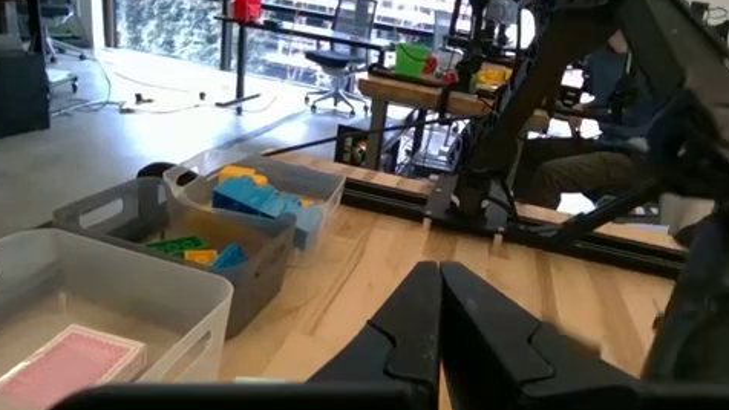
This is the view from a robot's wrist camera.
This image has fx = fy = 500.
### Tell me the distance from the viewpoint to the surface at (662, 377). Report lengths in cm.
23.4

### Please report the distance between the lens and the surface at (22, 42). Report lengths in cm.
374.1

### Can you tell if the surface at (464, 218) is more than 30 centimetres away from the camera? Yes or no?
yes

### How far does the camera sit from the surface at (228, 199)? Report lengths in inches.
23.1

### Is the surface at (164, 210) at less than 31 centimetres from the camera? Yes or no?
no

